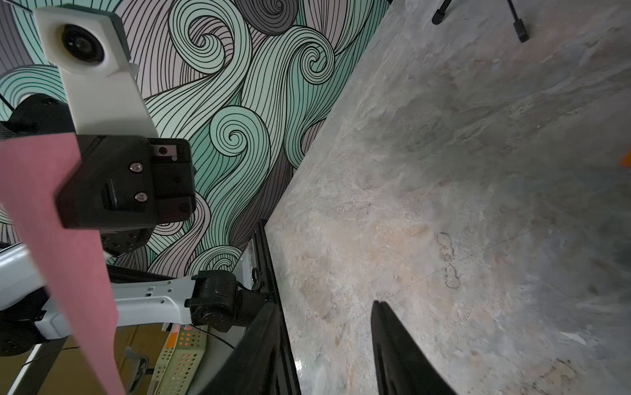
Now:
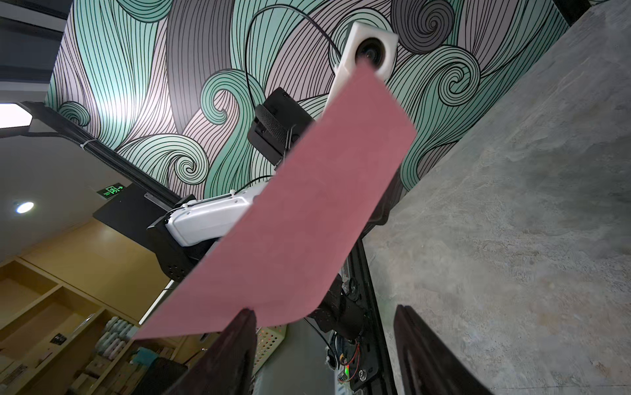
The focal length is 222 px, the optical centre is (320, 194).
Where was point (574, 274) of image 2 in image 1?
[387, 215]
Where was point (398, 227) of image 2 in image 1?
[289, 208]
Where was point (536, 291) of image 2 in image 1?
[370, 235]
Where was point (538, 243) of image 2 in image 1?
[371, 196]
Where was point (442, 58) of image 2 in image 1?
[296, 39]
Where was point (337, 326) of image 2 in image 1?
[235, 320]
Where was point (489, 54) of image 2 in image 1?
[336, 33]
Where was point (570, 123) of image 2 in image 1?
[387, 92]
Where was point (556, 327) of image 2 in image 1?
[379, 259]
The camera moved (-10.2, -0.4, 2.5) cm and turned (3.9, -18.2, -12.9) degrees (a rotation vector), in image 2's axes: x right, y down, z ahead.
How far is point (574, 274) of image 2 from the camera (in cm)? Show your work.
Same point in image 1: (387, 215)
Lens distortion: small
Corrected for the turn = (387, 215) rotated by (-3.9, 18.2, 12.9) degrees = (466, 261)
Shift in x = 466 - 574 = -108 px
Pixels from centre = 466 - 320 = 146 px
Depth = (focal length * move right - pixels from centre * move ahead) / shift = (222 * (-10.2) - 146 * 2.5) / (-108) = (-2264.4 - 365) / (-108) = -2629.4 / (-108) = 24.3 cm
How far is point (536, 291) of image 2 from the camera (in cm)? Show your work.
Same point in image 1: (370, 235)
Lens distortion: small
Corrected for the turn = (370, 235) rotated by (-3.9, 18.2, 12.9) degrees = (439, 278)
Shift in x = 439 - 536 = -97 px
Pixels from centre = 439 - 320 = 119 px
Depth = (focal length * move right - pixels from centre * move ahead) / shift = (222 * (-10.2) - 119 * 2.5) / (-97) = (-2264.4 - 297.5) / (-97) = -2561.9 / (-97) = 26.4 cm
